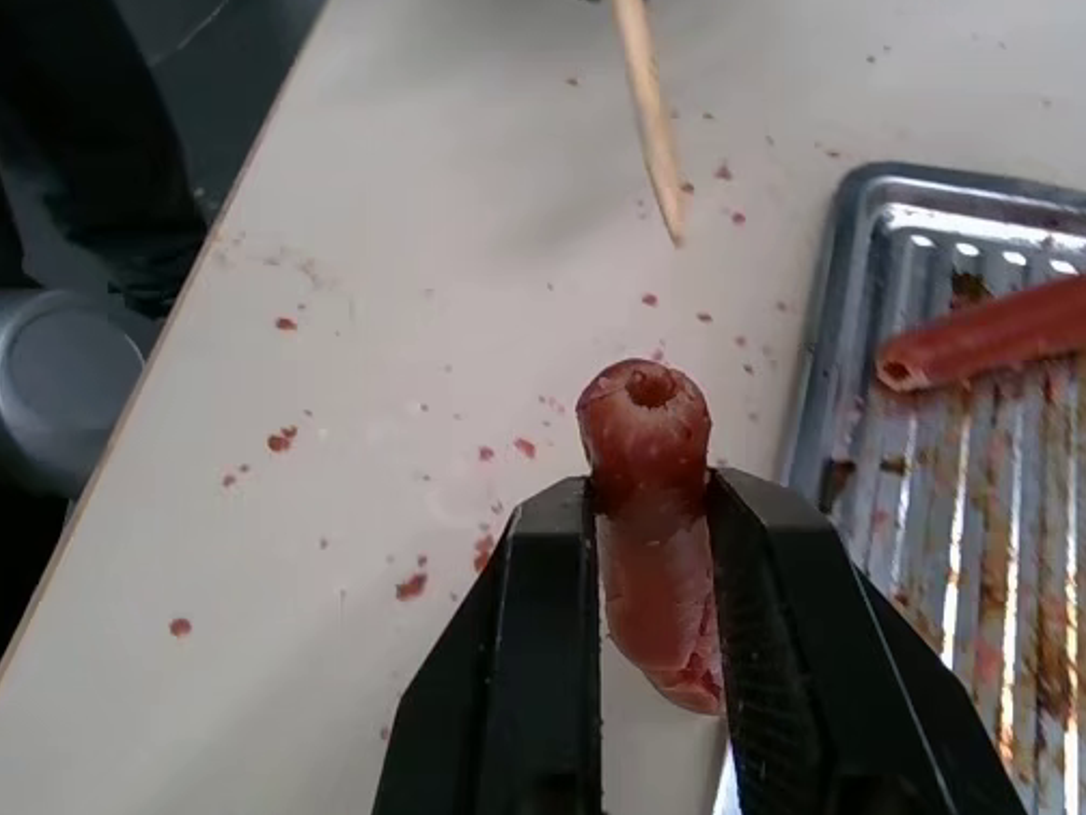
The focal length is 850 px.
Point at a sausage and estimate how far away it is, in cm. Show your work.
Position in the image: (1067, 315)
Endpoints: (1045, 285), (1064, 352)
Apparent size = sqrt((1064 - 1045)**2 + (352 - 285)**2) = 70 px
True size ~ 1.7 cm
Depth = focal length * true size / apparent size = 850 * 1.7 / 70 = 20.6 cm
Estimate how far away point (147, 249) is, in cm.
95.5
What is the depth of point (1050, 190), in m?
0.233
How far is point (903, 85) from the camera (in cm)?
26.8
